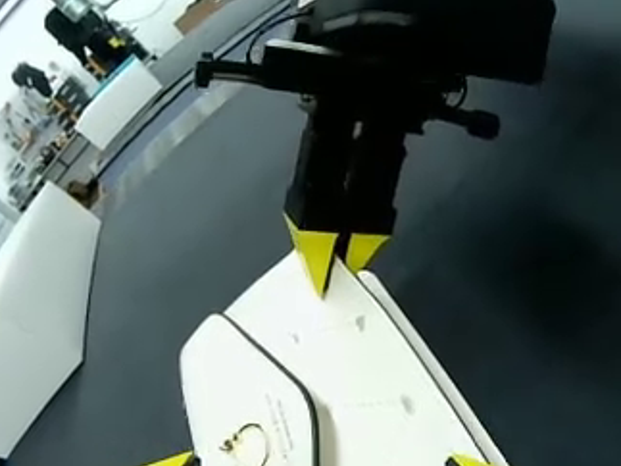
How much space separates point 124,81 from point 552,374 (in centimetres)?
158.0

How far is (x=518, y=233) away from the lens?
9.05 inches

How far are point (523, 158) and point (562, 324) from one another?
13.4 centimetres

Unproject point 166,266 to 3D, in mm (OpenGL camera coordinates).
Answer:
(-169, -35, -458)

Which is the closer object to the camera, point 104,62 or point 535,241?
point 535,241

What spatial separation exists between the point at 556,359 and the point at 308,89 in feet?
0.561

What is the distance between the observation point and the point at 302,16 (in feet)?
0.508

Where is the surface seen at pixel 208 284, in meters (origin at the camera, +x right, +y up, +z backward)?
(-0.098, -0.047, -0.381)

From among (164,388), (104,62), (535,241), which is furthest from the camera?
(104,62)

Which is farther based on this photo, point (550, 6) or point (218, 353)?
point (218, 353)

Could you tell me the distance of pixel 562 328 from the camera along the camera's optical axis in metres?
0.178

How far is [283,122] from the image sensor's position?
51.9 cm

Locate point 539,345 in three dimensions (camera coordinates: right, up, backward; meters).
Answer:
(0.118, -0.053, -0.180)

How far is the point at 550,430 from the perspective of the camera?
150 mm

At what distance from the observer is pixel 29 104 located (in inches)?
152.13

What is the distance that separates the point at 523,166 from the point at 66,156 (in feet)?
17.178

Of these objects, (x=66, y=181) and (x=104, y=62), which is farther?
(x=66, y=181)

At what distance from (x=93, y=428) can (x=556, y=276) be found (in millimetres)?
444

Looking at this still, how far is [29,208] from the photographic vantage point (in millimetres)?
647

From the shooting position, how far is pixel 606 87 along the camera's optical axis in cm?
26.2

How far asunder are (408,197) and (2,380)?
0.540 metres

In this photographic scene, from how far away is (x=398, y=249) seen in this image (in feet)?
0.902

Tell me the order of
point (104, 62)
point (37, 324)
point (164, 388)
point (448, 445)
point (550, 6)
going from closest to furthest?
point (550, 6) → point (448, 445) → point (164, 388) → point (37, 324) → point (104, 62)
